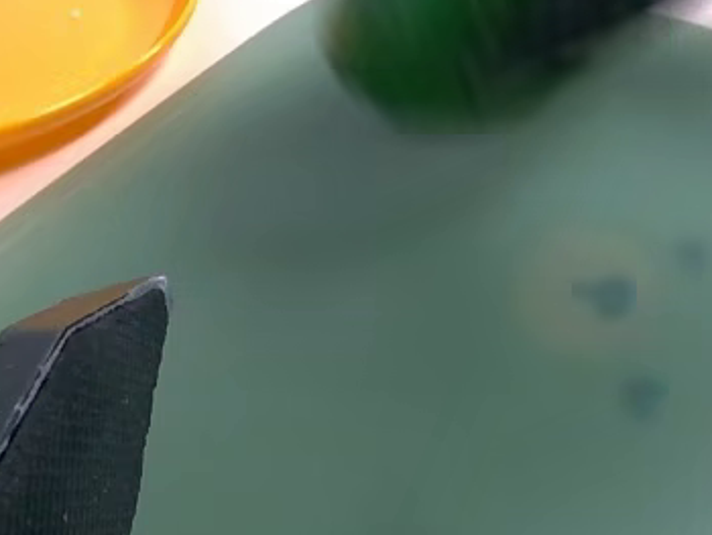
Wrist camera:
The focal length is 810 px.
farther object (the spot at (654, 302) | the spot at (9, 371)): spot at (654, 302)
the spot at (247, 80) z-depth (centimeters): 27.8
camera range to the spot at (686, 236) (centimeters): 22.1
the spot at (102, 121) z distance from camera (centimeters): 26.3
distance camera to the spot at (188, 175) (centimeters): 24.1
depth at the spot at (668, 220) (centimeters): 22.5
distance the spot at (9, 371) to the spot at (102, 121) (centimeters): 20.7
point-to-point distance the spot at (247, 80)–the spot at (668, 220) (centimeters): 14.6
